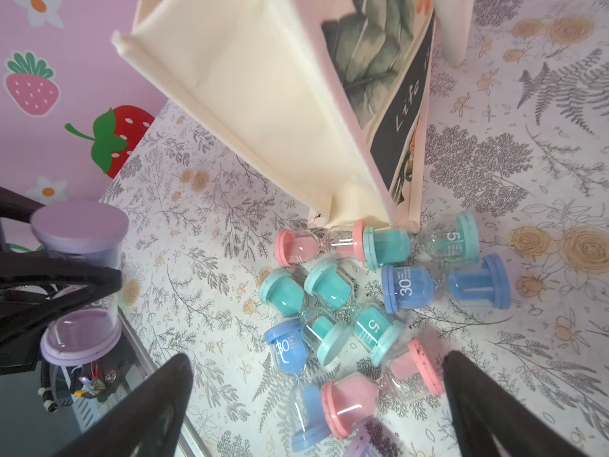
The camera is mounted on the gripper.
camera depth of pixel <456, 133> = 11 inches
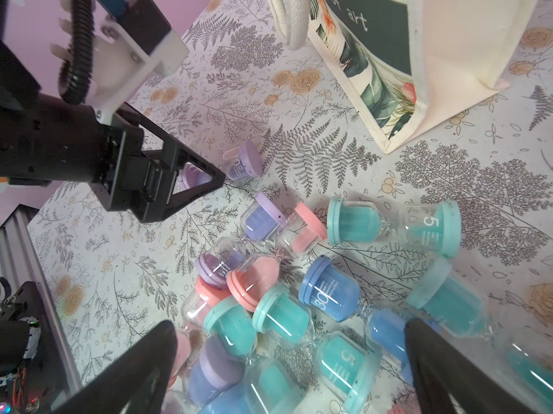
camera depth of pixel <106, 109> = 6 inches
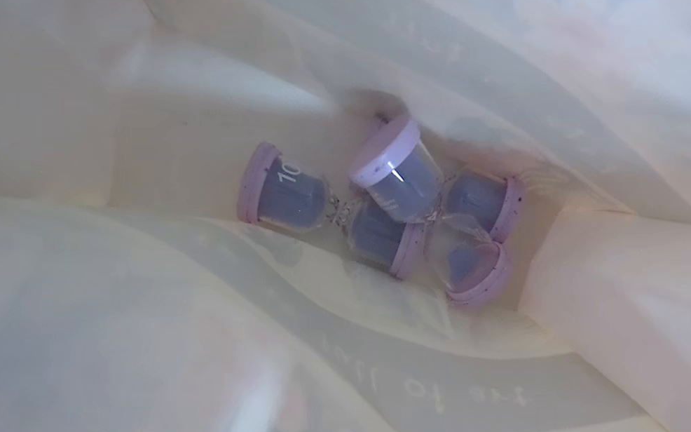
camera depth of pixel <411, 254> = 11 inches
